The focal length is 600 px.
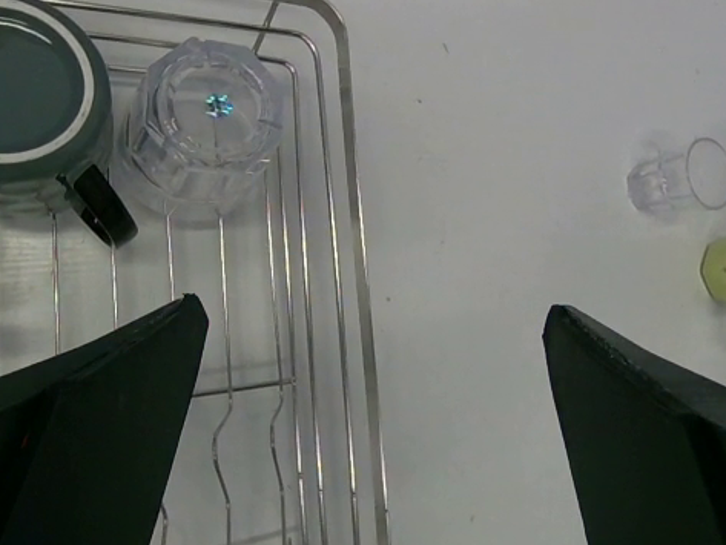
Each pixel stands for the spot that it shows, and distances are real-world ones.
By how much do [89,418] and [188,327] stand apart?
45mm

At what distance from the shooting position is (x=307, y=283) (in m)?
0.41

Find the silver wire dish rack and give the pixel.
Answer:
(346,178)

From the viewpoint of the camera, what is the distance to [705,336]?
582 mm

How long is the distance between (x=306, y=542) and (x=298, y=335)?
0.14m

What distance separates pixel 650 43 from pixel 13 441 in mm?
650

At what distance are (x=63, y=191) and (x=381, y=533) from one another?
0.810 feet

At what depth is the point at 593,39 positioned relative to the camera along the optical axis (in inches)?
21.40

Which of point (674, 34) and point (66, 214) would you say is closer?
point (66, 214)

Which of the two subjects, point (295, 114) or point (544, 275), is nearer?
point (295, 114)

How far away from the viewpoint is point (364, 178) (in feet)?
1.44

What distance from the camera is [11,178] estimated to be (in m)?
0.25

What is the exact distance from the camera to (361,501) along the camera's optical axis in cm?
42.4

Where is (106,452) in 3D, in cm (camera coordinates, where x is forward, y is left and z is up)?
(10.5, 4.3, -3.0)

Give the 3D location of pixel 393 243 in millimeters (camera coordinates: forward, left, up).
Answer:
(445, -23, 22)

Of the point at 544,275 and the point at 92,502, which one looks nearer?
the point at 92,502

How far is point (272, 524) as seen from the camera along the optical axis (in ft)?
1.30

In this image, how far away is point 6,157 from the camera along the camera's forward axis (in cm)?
24.6
